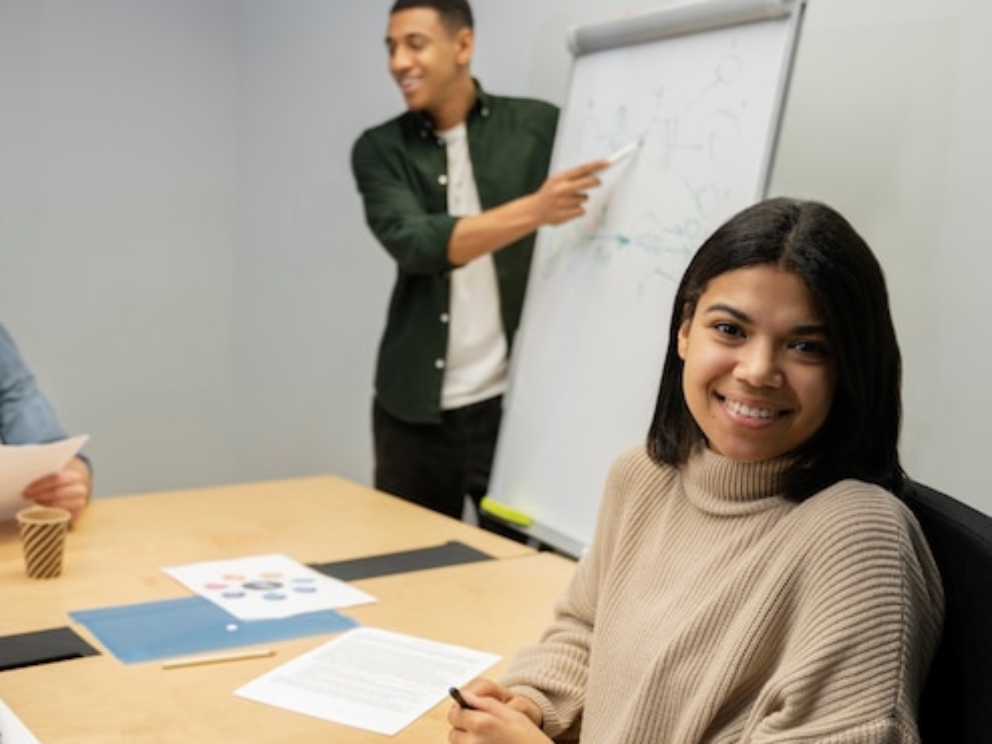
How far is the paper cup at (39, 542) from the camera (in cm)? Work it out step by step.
Endpoints: (42, 506), (42, 579)
Physical size ≈ 11.4 cm
Apparent size = 579 - 506 = 73 px
Focal length ≈ 1280 px
Distance from the camera = focal length × physical size / apparent size = 1280 × 11.4 / 73 = 199.9 cm
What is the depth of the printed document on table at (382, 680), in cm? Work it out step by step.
Endpoints: (235, 695), (497, 657)
Physical size ≈ 33.6 cm
Apparent size = √((497 - 235)² + (695 - 657)²) = 265 px
Distance from the camera = focal length × physical size / apparent size = 1280 × 33.6 / 265 = 162.3 cm
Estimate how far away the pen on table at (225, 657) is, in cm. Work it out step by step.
Endpoints: (161, 665), (276, 651)
Physical size ≈ 15.1 cm
Apparent size = √((276 - 161)² + (665 - 651)²) = 116 px
Distance from the camera = focal length × physical size / apparent size = 1280 × 15.1 / 116 = 166.6 cm
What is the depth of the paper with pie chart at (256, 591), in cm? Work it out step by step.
Endpoints: (163, 569), (374, 602)
Physical size ≈ 33.1 cm
Apparent size = √((374 - 163)² + (602 - 569)²) = 214 px
Distance from the camera = focal length × physical size / apparent size = 1280 × 33.1 / 214 = 198.0 cm
